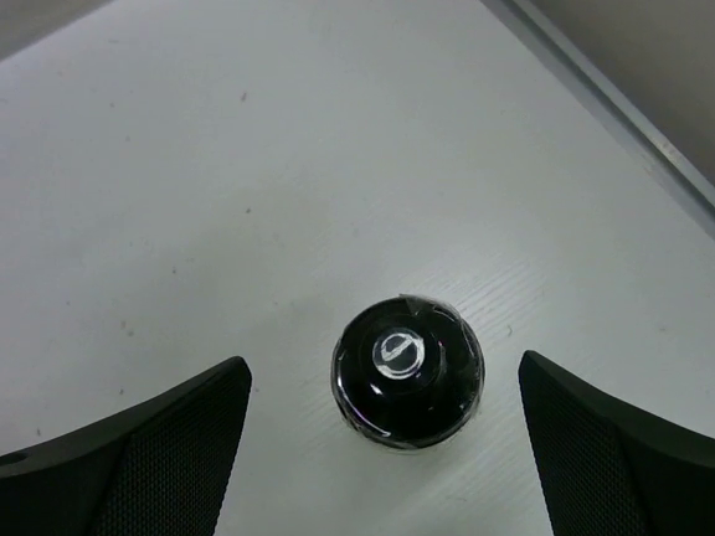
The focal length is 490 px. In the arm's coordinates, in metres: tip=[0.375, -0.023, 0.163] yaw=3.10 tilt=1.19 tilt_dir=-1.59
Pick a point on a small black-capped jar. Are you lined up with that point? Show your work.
Small black-capped jar: at (406, 366)
Spot straight below the gripper: (385, 369)
Error right in the picture ≈ 0.006 m
Error up in the picture ≈ 0.000 m
Picture right, in the arm's axes = (cos(yaw), sin(yaw)) = (cos(3.10), sin(3.10)) = (-0.999, 0.042)
Picture up, in the arm's axes = (-sin(yaw), cos(yaw)) = (-0.042, -0.999)
Move = error right × picture right + error up × picture up = 0.006 × (-0.999, 0.042) + 0.000 × (-0.042, -0.999) = (-0.006, 0.000) m
New position = tip + move = (0.375, -0.023) + (-0.006, 0.000) = (0.369, -0.023) m
Distance to move = √((-0.006)² + 0.000²) = 0.006 m
Lined up (within 0.02 m)? 0.006 < 0.02, so yes
